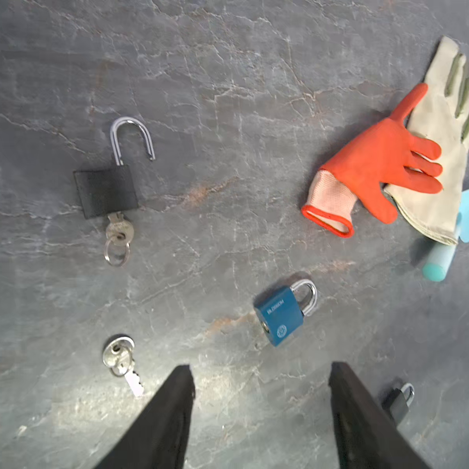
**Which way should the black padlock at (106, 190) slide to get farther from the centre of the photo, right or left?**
left

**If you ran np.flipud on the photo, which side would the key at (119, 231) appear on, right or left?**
left

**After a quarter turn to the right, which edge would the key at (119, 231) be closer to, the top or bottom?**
top

